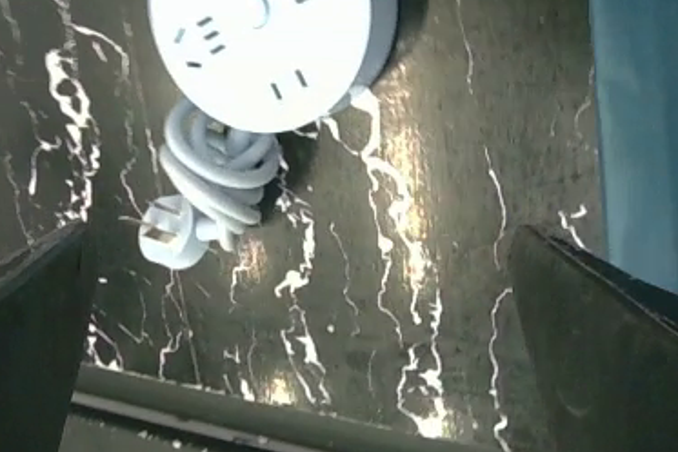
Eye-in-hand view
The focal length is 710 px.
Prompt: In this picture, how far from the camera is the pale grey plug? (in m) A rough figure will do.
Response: 0.34

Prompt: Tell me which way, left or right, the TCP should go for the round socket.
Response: left

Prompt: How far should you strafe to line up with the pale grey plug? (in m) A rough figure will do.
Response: 0.06 to the left

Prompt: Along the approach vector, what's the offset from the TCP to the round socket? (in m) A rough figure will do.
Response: 0.14

